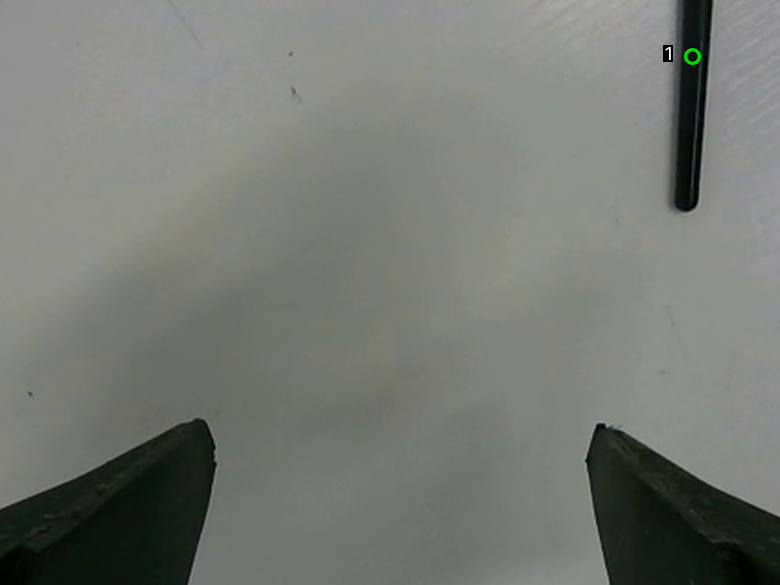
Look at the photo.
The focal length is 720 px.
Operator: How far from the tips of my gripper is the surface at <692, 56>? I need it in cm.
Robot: ~11.1 cm
